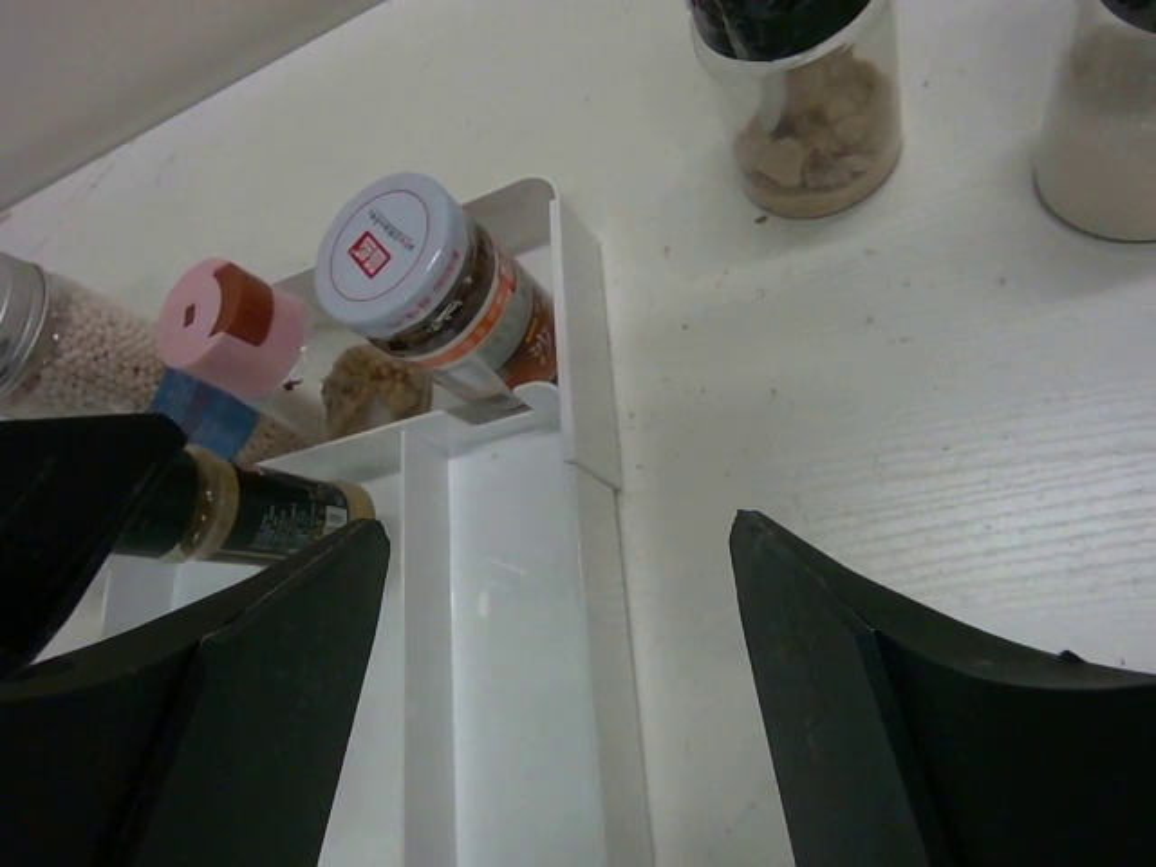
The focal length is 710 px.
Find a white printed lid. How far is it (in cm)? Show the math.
Pixel: (394, 248)
Opposite edges: (331, 315), (449, 198)
Size in pixels = sqrt((449 - 331)^2 + (315 - 198)^2) = 166 px
Physical size ≈ 5.8 cm
Depth = focal length * physical size / size in pixels = 710 * 5.8 / 166 = 24.8 cm
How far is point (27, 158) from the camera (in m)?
0.638
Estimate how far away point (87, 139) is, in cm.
61.8
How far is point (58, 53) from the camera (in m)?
0.541
